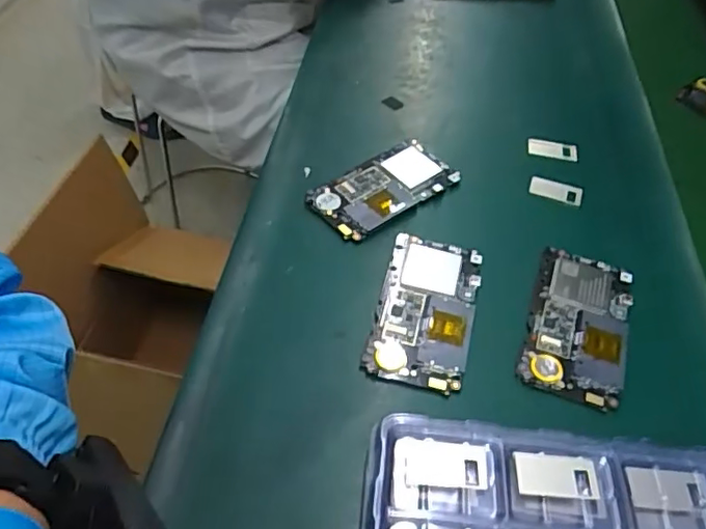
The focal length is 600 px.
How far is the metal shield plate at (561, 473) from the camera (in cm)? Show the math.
Endpoints: (516, 473), (597, 478)
Real size ≈ 4.5 cm
Size in the image = sqrt((597 - 516)^2 + (478 - 473)^2) = 81 px
Depth = focal length * real size / size in the image = 600 * 4.5 / 81 = 33.3 cm
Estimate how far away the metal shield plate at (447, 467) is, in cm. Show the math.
Endpoints: (405, 461), (487, 466)
Real size ≈ 4.5 cm
Size in the image = sqrt((487 - 405)^2 + (466 - 461)^2) = 82 px
Depth = focal length * real size / size in the image = 600 * 4.5 / 82 = 32.9 cm
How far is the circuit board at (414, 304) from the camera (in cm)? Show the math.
Endpoints: (444, 243), (407, 384)
Real size ≈ 10.2 cm
Size in the image = sqrt((444 - 407)^2 + (384 - 243)^2) = 146 px
Depth = focal length * real size / size in the image = 600 * 10.2 / 146 = 41.9 cm
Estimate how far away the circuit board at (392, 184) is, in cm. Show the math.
Endpoints: (325, 221), (440, 160)
Real size ≈ 10.9 cm
Size in the image = sqrt((440 - 325)^2 + (221 - 160)^2) = 130 px
Depth = focal length * real size / size in the image = 600 * 10.9 / 130 = 50.3 cm
